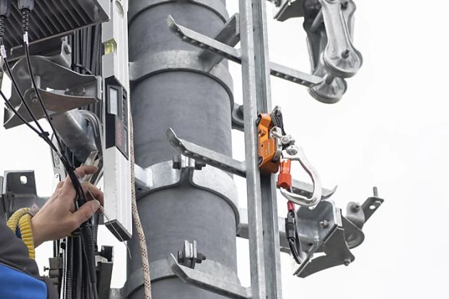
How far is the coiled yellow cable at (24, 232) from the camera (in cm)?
393.8
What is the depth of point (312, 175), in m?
4.074
